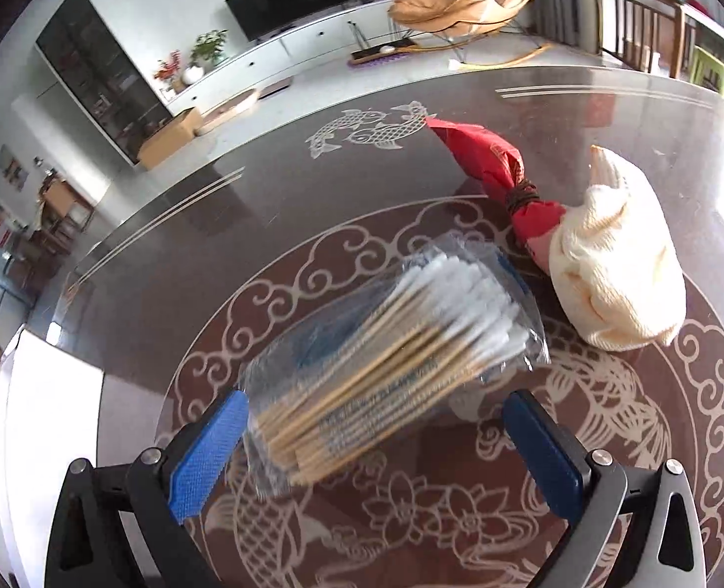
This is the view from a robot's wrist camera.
<question>Which is the more faraway one, pixel column 579, row 434 or pixel column 242, row 244? Reply in plain English.</question>
<answer>Of pixel column 579, row 434 and pixel column 242, row 244, the one with the larger depth is pixel column 242, row 244.</answer>
<question>What's the camera's distance to pixel column 205, row 301? Reply in plain English.</question>
<answer>From the lens, pixel column 205, row 301 is about 207mm away.</answer>
<question>Find the depth of pixel column 299, row 57. Reply in plain English.</question>
<answer>In this image, the depth of pixel column 299, row 57 is roughly 1865mm.</answer>
<question>From where this photo was taken, how far away is pixel column 573, row 460? Reply in plain English.</question>
<answer>The camera sees pixel column 573, row 460 at a depth of 57mm.</answer>
<question>Depth estimate for pixel column 410, row 77, please. Reply in plain English.</question>
<answer>The z-distance from the camera to pixel column 410, row 77 is 1357mm.</answer>
